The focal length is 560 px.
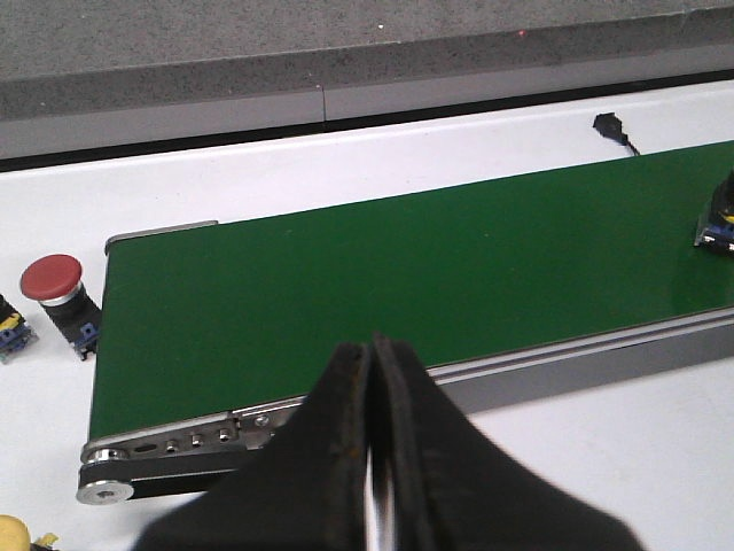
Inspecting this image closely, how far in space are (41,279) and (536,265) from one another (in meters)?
0.33

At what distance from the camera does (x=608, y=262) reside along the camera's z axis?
1.254 feet

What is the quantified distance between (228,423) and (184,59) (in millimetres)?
347

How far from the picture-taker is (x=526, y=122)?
1.981 ft

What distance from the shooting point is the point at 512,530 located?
0.06 metres

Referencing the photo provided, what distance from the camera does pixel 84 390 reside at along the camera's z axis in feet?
1.31

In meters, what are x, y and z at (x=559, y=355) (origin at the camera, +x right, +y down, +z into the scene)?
(0.118, 0.065, 0.349)

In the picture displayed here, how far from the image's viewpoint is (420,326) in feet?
1.15

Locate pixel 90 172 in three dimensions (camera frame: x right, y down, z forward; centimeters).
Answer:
(-27.2, -7.6, 55.5)

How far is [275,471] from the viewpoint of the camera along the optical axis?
6.9 cm

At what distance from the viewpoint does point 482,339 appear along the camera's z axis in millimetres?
343

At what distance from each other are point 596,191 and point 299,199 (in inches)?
10.17

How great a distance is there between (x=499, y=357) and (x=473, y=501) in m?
0.29

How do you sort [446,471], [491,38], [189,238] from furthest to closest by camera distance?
[491,38], [189,238], [446,471]

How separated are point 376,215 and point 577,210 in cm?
14.8

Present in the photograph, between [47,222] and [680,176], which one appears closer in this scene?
[680,176]

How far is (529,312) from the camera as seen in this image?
13.99 inches

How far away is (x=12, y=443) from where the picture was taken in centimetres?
37.5

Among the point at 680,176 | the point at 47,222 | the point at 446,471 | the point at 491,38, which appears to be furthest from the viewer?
the point at 491,38

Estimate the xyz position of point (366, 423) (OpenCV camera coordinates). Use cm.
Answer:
(0.0, 2.9, 9.4)

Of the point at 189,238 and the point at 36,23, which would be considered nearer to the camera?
the point at 189,238

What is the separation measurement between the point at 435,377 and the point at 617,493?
5.39 inches

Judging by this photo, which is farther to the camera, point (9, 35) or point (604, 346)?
point (9, 35)
